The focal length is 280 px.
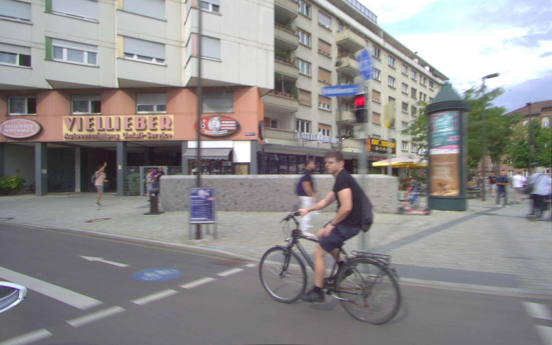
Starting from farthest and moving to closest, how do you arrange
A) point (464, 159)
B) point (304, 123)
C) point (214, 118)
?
point (304, 123), point (214, 118), point (464, 159)

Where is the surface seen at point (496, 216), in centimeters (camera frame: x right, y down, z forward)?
(864, 145, 1110)

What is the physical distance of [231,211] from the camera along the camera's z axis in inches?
445

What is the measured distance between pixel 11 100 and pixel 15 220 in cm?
1410

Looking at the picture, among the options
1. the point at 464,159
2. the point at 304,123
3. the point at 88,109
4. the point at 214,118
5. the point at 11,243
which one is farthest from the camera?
the point at 304,123

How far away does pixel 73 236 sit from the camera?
7.88 metres

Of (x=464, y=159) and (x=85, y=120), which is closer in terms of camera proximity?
(x=464, y=159)

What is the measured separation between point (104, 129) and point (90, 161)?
21.6 feet

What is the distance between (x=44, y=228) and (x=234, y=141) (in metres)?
11.1

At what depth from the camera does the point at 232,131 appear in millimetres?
18225

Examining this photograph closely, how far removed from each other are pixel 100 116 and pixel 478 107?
80.2 ft

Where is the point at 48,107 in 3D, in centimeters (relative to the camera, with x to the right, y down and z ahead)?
(-1541, -454, 1906)

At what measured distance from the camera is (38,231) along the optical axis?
8452 mm

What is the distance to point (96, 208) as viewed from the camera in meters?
13.2

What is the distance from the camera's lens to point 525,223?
9405 millimetres

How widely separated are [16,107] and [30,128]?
2.26 meters

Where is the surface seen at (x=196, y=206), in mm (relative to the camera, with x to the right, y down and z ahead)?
(-1985, 680, 7032)

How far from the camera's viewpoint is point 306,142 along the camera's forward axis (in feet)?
89.5

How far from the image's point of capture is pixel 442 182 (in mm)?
11828

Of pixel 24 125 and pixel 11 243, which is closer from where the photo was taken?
pixel 11 243

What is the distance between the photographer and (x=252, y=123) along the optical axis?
60.3 feet

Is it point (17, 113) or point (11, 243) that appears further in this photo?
point (17, 113)

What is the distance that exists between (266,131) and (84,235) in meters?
16.4
